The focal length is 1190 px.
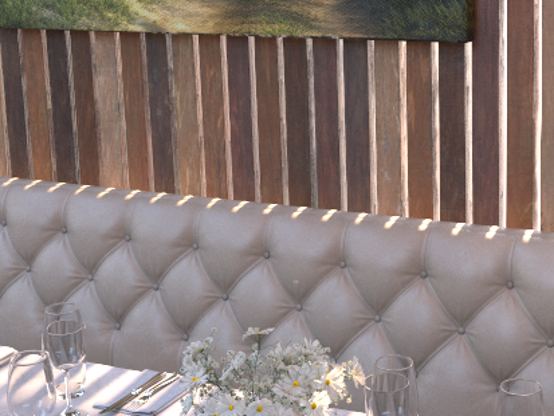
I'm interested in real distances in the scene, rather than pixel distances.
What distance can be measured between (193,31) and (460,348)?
1.20m

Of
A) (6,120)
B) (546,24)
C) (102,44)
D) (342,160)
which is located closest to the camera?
(546,24)

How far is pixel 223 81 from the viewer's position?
357cm

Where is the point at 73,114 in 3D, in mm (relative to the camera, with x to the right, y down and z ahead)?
(-661, -305, 3879)

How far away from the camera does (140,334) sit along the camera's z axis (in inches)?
139

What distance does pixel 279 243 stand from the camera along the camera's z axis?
335cm

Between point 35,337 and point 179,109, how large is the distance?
2.73 feet

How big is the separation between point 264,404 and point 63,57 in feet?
6.86

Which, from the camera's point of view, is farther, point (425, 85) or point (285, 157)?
point (285, 157)

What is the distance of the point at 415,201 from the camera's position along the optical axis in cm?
336

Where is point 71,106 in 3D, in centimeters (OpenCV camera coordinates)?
(-66, -33, 387)

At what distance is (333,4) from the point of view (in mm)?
3239

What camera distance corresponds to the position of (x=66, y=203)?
12.3 feet

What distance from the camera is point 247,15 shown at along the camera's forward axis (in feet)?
11.1

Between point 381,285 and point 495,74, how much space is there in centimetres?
64

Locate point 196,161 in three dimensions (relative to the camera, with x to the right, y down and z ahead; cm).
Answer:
(-25, -14, 368)

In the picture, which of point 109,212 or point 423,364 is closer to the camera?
point 423,364

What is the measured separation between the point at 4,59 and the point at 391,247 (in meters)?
1.54

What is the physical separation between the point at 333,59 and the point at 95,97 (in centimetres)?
87

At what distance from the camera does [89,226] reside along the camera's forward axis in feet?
12.0

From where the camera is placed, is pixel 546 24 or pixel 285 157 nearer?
pixel 546 24

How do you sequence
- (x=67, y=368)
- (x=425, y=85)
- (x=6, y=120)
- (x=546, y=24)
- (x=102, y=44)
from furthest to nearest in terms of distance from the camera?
(x=6, y=120)
(x=102, y=44)
(x=425, y=85)
(x=546, y=24)
(x=67, y=368)

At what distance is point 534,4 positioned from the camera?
3.05 metres
